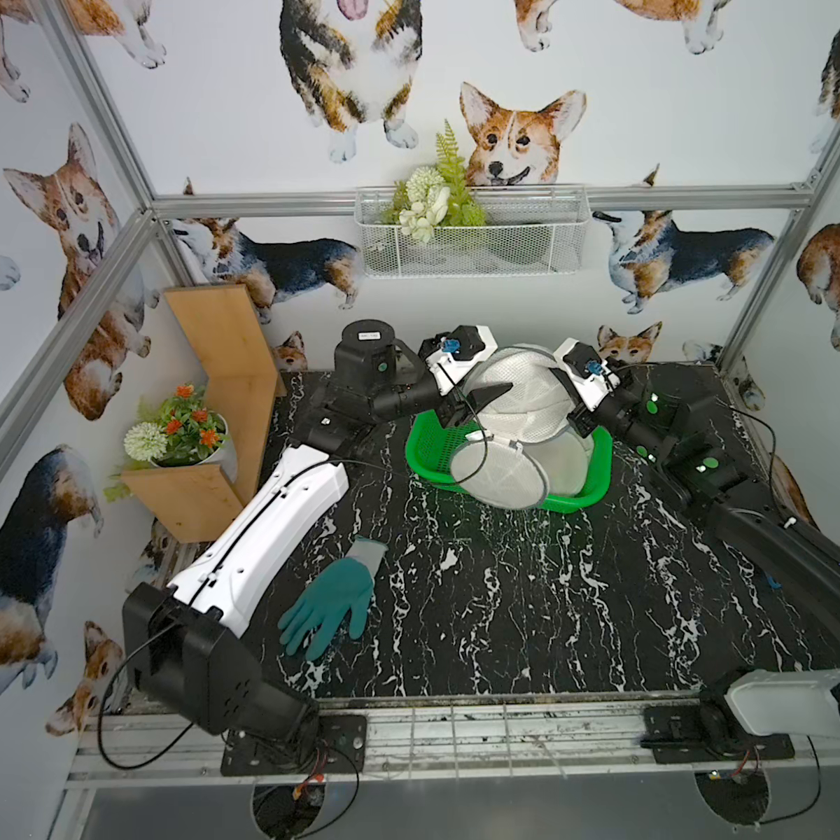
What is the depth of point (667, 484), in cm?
57.1
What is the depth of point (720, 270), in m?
1.09
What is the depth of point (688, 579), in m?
0.92
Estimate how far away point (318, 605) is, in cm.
87.0
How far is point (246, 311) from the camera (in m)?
1.00
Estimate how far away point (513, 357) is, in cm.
69.9
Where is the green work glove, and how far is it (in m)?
(339, 586), 0.911 m
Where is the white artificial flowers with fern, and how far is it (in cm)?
(430, 199), 80.7 cm
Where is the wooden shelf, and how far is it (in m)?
(227, 336), 1.050 m
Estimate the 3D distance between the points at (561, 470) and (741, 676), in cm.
44.1
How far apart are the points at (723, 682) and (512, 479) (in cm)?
38.2
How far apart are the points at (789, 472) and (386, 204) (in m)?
0.95
